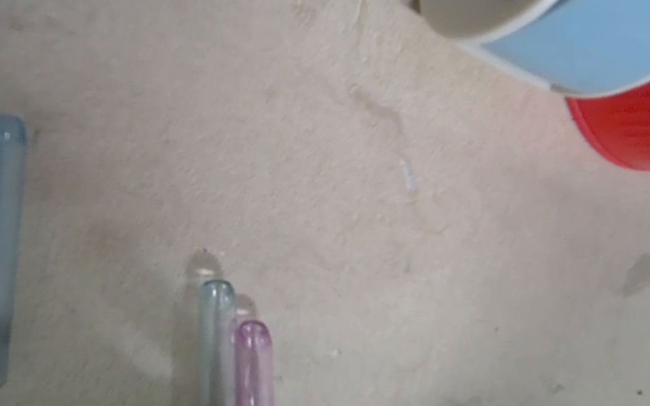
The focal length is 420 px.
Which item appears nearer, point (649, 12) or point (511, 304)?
point (649, 12)

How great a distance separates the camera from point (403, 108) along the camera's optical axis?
0.109 m

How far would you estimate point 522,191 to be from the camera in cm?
13.7

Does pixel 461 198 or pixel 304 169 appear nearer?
pixel 304 169

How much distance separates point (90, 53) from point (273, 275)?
0.187 ft

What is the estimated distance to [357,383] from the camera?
0.372 feet

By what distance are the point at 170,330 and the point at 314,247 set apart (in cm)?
3.7

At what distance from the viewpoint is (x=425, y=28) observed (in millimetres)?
111

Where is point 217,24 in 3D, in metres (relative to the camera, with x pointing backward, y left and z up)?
(-0.082, 0.022, 0.033)

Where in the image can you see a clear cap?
[216, 379]

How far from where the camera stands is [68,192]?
69 millimetres

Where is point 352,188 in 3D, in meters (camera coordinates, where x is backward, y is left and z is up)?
(-0.104, -0.005, 0.003)

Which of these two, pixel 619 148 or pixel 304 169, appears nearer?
pixel 304 169

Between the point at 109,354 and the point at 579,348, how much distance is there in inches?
6.06

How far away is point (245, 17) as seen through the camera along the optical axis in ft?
0.278

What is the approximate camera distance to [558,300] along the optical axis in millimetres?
155

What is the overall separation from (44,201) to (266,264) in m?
0.048

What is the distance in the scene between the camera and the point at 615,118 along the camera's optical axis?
142 millimetres
